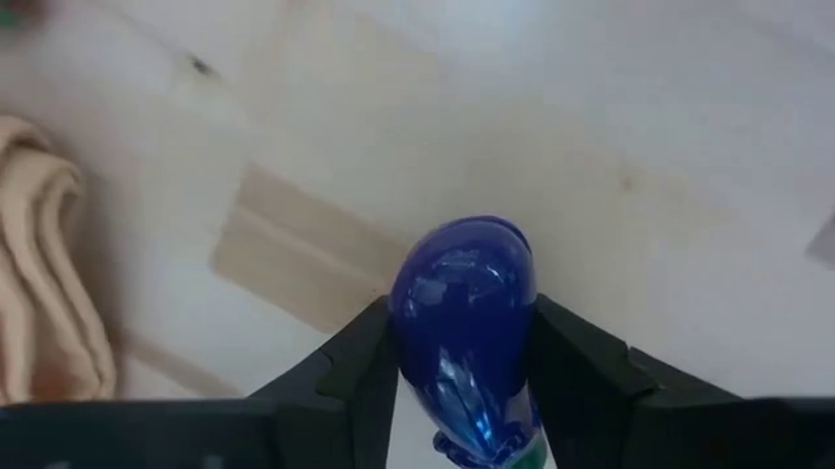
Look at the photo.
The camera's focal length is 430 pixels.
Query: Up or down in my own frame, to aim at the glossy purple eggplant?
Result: Up
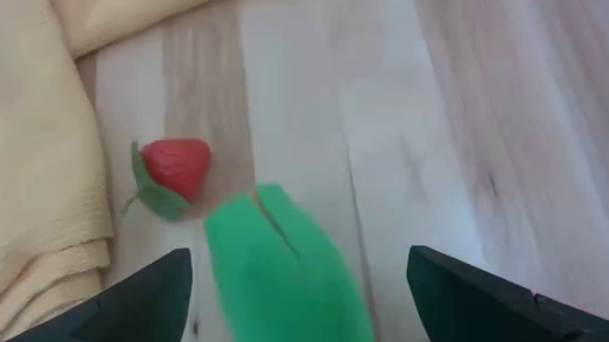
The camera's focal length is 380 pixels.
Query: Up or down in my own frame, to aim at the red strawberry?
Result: Up
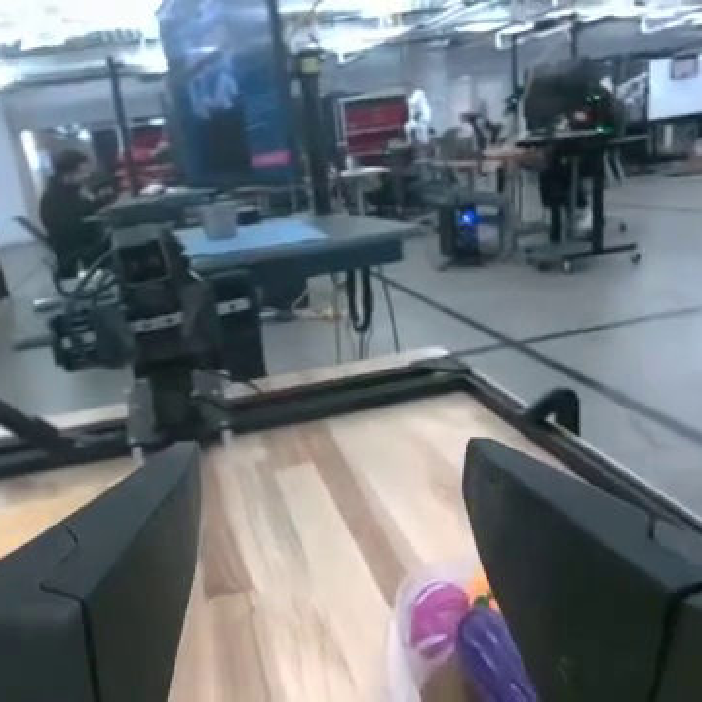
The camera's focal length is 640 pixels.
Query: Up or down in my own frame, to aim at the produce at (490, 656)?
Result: Down
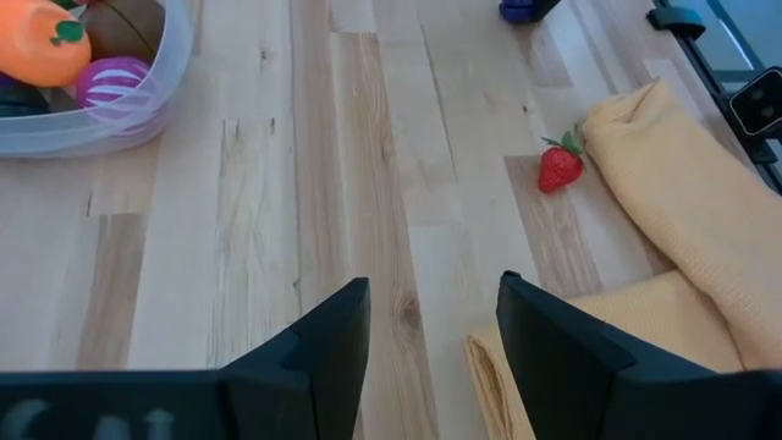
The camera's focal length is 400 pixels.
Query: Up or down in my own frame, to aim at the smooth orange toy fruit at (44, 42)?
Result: Up
